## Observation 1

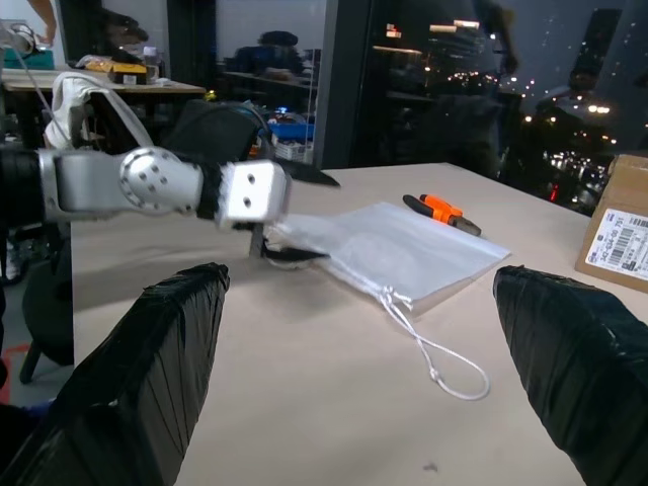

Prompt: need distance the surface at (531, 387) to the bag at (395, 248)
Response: Around 40.2 cm

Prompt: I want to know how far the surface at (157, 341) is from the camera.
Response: Around 6.4 cm

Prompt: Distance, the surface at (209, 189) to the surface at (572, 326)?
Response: Around 31.4 cm

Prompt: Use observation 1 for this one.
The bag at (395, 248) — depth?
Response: Around 48.2 cm

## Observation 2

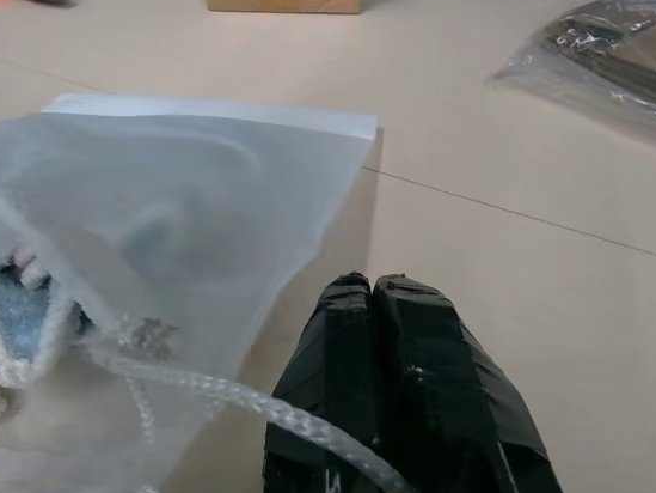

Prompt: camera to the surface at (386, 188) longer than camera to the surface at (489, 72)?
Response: No

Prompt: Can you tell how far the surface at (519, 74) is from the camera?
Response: Around 33.7 cm

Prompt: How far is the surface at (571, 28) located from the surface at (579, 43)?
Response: Around 1.9 cm

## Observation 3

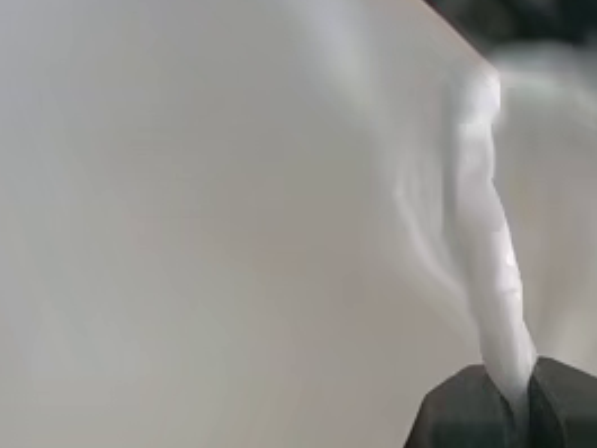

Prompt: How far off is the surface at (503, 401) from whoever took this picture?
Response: Around 8.2 cm

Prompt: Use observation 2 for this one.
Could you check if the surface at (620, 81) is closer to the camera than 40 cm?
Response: Yes

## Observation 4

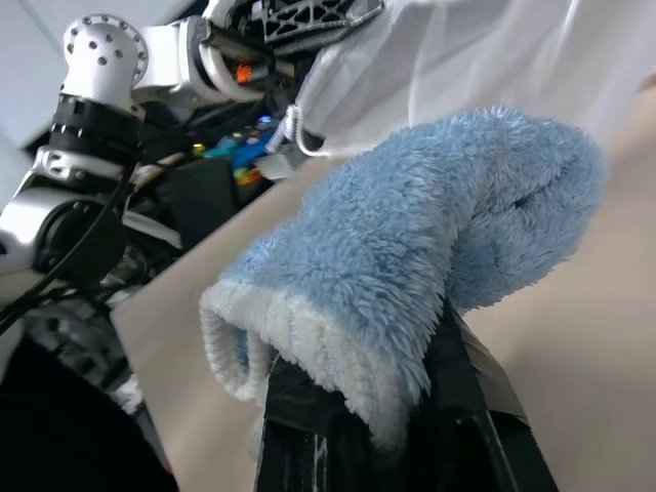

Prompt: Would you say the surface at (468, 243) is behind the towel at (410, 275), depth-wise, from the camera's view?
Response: Yes

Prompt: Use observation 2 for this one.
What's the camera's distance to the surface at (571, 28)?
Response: Around 34.9 cm

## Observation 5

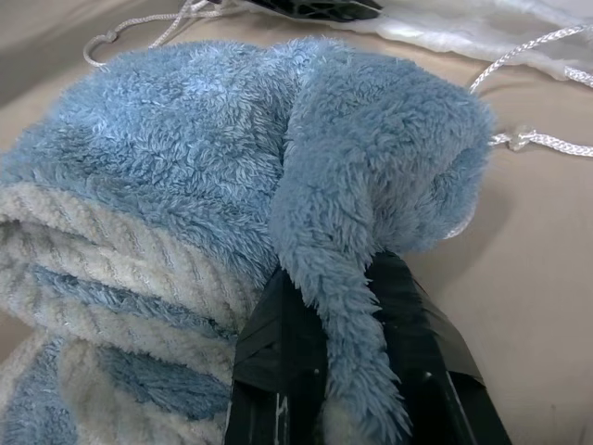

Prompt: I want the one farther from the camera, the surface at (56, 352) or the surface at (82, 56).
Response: The surface at (82, 56)

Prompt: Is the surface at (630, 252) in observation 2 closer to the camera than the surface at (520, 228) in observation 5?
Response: No

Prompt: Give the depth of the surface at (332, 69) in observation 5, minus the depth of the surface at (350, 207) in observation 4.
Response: 2.1 cm

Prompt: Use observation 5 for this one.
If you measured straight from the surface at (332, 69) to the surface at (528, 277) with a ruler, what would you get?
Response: Around 7.7 cm

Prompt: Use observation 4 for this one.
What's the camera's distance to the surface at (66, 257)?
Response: Around 25.6 cm

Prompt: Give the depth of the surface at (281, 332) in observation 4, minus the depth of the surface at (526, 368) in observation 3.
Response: -2.5 cm

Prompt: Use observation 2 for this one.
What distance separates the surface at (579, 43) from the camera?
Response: Around 33.9 cm

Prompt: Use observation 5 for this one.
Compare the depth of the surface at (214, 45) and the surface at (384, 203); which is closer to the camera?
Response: The surface at (384, 203)

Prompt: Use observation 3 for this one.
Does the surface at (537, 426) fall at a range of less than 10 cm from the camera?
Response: Yes

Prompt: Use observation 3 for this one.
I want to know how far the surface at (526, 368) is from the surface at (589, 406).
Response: Around 1.2 cm

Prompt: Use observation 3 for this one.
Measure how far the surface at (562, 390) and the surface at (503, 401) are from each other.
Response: Around 0.6 cm

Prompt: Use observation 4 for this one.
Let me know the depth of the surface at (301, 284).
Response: Around 6.2 cm

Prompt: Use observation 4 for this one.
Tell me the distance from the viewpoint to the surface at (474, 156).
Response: Around 7.4 cm

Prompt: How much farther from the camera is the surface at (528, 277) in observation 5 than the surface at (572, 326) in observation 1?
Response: 2.9 cm

